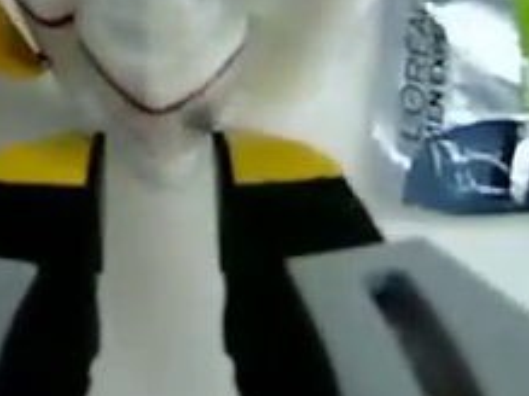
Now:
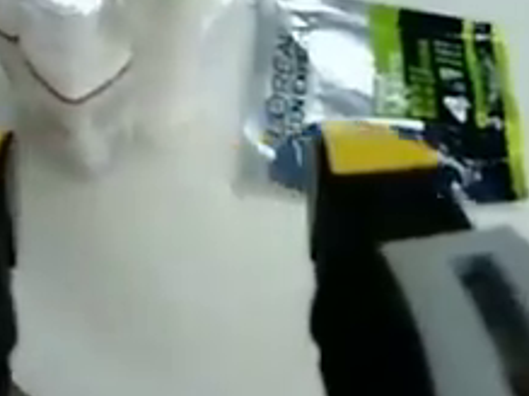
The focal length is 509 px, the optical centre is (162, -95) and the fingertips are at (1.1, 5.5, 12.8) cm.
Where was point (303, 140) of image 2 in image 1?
[443, 144]
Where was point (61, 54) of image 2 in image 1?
[143, 36]
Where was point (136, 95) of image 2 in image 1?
[248, 93]
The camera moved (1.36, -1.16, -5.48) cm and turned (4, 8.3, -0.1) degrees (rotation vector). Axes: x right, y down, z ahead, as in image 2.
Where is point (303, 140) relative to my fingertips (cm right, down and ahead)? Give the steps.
In image 1: (443, 144)
Lens distortion: too large to triangulate
Estimated depth ≈ 20.9 cm
Right of the camera ≈ 6.5 cm
Down from the camera ≈ 10.8 cm
From the fingertips = (right, down, depth) − fingertips = (6.5, 10.8, 20.9) − (1.1, 5.5, 12.8) = (5.4, 5.3, 8.1) cm
Would closing now pinch that exact spot? no
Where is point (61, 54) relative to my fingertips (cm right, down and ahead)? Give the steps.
In image 1: (143, 36)
Lens distortion: too large to triangulate
Estimated depth ≈ 13.6 cm
Right of the camera ≈ -2.8 cm
Down from the camera ≈ 4.2 cm
From the fingertips = (right, down, depth) − fingertips = (-2.8, 4.2, 13.6) − (1.1, 5.5, 12.8) = (-3.9, -1.3, 0.8) cm
Would closing now pinch that exact spot? maybe
